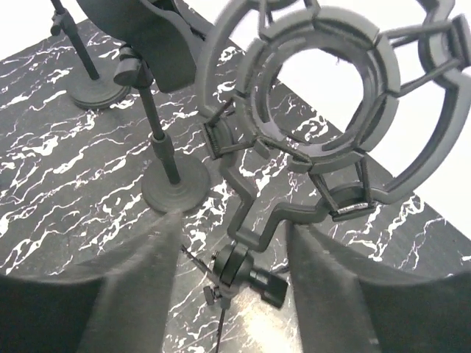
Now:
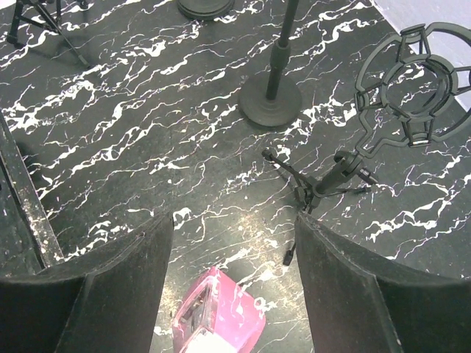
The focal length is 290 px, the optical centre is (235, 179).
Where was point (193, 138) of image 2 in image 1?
[94, 241]
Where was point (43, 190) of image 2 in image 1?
out of view
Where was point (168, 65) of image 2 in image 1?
[62, 162]
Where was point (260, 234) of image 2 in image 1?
[183, 343]
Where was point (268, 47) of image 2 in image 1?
[169, 127]
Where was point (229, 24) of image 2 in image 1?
[126, 109]
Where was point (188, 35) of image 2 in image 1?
[82, 127]
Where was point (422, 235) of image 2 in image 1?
hidden
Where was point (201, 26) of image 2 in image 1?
[96, 115]
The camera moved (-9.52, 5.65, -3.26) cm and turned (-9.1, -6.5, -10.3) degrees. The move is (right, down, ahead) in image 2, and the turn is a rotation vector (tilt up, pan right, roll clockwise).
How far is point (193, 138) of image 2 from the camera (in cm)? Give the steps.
Match in image 1: (94, 241)
Lens distortion: small
With the camera's turn undone = (94, 241) rotated by (9.1, 6.5, 10.3) degrees = (130, 171)
Parallax in x = 130 − 193 = -63 px
Pixels from centre = 130 − 235 = -105 px
Depth = (focal length × move right − pixels from centre × move ahead) / parallax = (290 × (-9.52) − (-105) × (-3.26)) / (-63) = (-2760.8 − 342.3) / (-63) = -3103.1 / (-63) = 49.3 cm
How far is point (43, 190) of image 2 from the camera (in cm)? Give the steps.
Match in image 1: out of view, so can't triangulate
Depth ≈ 46.6 cm
